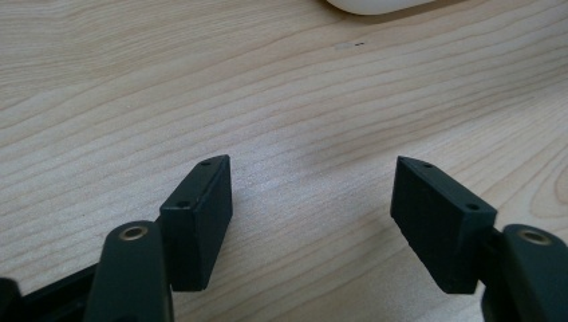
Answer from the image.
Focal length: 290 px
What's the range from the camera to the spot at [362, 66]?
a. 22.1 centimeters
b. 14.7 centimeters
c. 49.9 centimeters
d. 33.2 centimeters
b. 14.7 centimeters
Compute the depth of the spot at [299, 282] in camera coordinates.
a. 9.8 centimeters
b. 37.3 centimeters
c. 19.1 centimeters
a. 9.8 centimeters
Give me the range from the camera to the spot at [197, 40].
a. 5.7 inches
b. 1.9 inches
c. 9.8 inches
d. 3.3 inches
a. 5.7 inches
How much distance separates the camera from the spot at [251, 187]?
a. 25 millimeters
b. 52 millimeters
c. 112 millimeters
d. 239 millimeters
c. 112 millimeters
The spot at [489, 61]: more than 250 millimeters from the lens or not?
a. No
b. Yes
a. No
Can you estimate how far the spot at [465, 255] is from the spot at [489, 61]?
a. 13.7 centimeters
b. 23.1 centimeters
a. 13.7 centimeters
